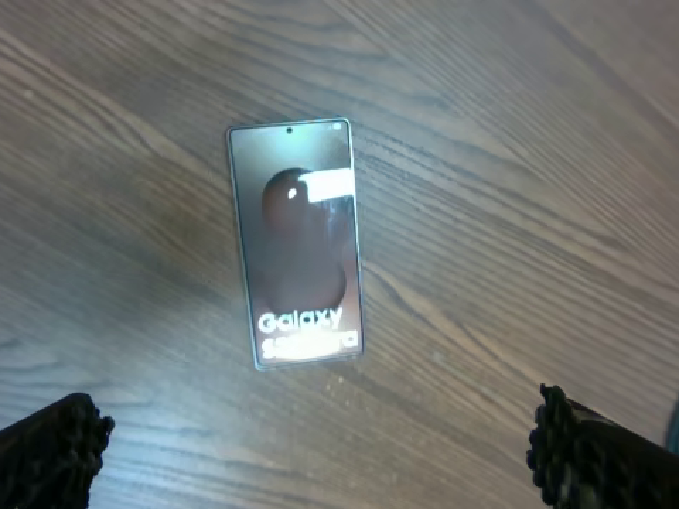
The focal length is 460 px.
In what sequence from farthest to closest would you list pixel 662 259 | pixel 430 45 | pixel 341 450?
1. pixel 662 259
2. pixel 341 450
3. pixel 430 45

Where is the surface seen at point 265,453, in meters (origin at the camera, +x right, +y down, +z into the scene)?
(-0.056, 0.149, 0.341)

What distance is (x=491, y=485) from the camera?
0.39 m

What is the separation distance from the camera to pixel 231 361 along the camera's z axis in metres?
0.32

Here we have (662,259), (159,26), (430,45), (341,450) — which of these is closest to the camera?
(159,26)

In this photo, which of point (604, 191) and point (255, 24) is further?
point (604, 191)

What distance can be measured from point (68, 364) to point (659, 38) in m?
0.47

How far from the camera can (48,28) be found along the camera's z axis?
259 millimetres

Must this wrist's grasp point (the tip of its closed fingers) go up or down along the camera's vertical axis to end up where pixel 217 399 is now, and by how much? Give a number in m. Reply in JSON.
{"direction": "down", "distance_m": 0.070}

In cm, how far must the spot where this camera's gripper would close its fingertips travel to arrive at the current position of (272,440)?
27.0

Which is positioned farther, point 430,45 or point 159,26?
point 430,45

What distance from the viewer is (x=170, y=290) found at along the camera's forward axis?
302mm

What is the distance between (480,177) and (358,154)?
3.58 inches

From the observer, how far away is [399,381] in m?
0.35

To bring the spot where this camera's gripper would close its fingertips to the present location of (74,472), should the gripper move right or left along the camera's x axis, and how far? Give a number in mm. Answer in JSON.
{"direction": "left", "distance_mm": 46}

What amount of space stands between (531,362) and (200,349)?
256 mm

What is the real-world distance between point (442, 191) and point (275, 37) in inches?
5.95

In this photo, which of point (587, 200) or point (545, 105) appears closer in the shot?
point (545, 105)

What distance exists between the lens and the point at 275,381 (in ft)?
1.08

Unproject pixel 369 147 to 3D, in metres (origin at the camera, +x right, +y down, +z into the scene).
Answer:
(0.020, -0.072, 0.312)

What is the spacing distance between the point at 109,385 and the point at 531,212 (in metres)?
0.33

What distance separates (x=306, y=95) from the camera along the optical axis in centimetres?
29.7

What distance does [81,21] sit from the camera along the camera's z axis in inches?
10.31

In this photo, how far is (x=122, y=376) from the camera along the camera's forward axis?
0.31m

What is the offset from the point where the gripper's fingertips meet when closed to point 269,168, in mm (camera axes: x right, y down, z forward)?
(-40, -88, 197)

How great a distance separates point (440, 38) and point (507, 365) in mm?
248

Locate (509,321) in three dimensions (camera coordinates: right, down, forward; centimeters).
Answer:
(13.1, 5.2, 36.0)
